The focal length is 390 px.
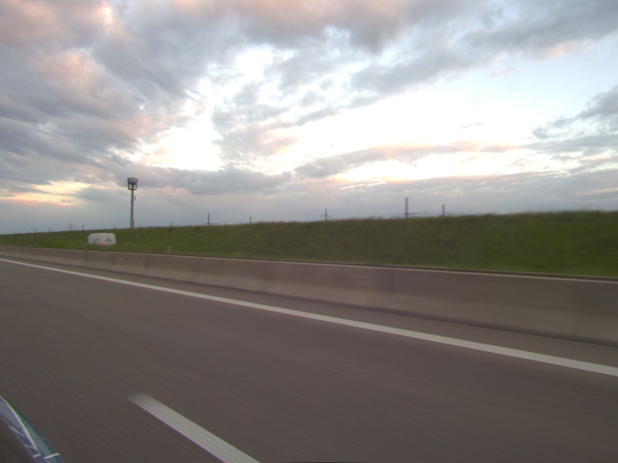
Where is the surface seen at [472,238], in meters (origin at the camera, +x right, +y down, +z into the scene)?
(12.75, 0.50, 29.57)

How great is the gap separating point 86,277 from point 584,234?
92.9 feet

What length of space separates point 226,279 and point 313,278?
333 centimetres

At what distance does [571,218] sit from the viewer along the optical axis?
87.4 feet

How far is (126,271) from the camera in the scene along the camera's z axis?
1582 cm

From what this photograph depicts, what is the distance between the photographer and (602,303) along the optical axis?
16.8 feet

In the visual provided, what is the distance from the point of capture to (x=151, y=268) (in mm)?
14600

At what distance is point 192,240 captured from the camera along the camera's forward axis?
58.6m

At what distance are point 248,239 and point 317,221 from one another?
9.55 meters

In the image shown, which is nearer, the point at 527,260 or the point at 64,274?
the point at 64,274

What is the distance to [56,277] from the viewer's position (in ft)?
51.0

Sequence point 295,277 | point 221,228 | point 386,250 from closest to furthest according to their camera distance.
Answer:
1. point 295,277
2. point 386,250
3. point 221,228

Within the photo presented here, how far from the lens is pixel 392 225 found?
37.0 m

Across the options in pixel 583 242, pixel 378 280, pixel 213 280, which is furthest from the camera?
pixel 583 242

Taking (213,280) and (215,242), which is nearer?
(213,280)

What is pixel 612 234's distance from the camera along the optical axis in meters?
23.6

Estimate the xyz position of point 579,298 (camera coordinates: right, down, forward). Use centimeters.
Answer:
(380, 92, 526)

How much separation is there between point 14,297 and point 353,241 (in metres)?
29.5

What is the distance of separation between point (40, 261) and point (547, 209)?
3549 centimetres

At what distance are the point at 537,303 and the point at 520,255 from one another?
893 inches

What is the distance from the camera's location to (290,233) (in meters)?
45.5

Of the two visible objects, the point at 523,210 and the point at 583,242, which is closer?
the point at 583,242

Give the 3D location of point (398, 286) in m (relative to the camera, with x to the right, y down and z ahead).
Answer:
(1.72, 1.01, 7.29)
